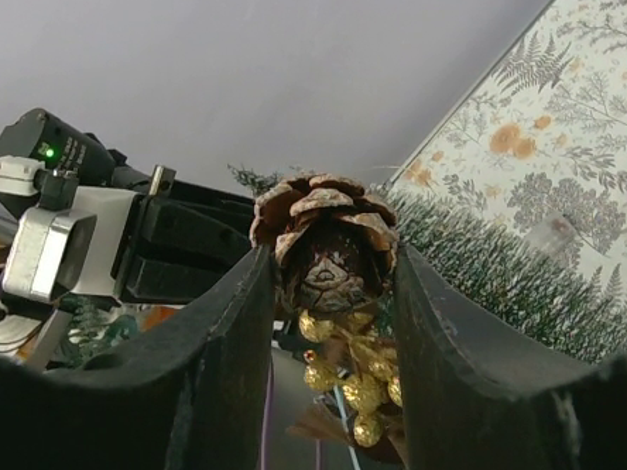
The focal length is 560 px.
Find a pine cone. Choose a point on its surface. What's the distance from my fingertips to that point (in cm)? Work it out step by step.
Where the fingertips would meet: at (330, 257), depth ≈ 14.9 cm
Pine cone: at (329, 232), depth ≈ 13.7 cm
Ahead = object depth − fingertip depth = 13.7 − 14.9 = -1.2 cm
Right of the fingertips ≈ 0.0 cm
Down from the fingertips ≈ -0.8 cm
Distance = √(ahead² + right² + down²) = √((-1.2)² + 0.0² + (-0.8)²) = 1.4 cm
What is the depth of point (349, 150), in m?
0.917
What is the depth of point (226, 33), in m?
0.775
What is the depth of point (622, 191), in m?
0.555
